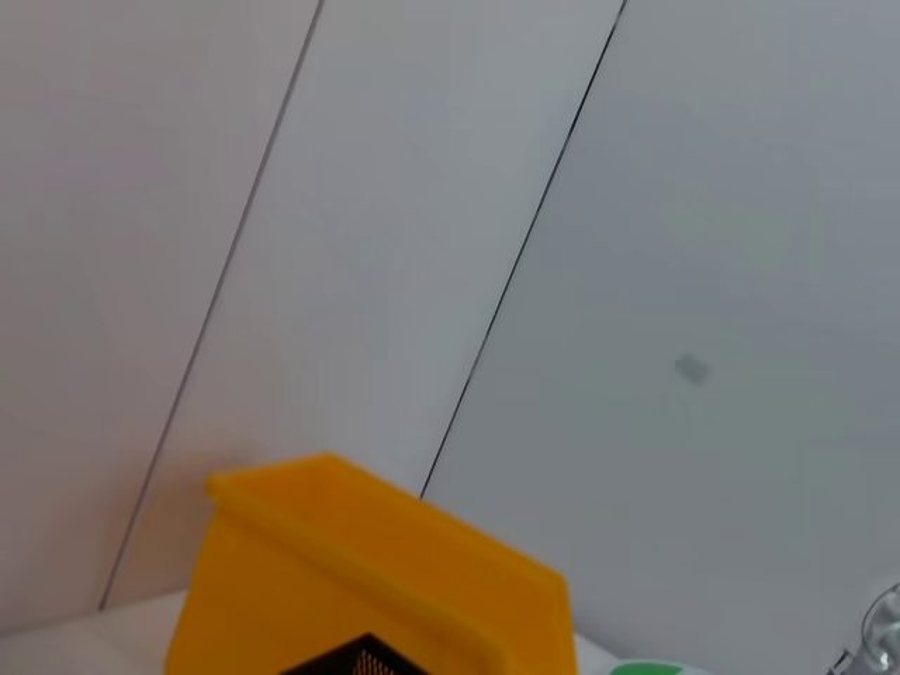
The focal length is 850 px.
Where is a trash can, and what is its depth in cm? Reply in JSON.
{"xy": [367, 577], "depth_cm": 44.2}
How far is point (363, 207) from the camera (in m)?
0.57
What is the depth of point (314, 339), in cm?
58.9
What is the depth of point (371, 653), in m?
0.39
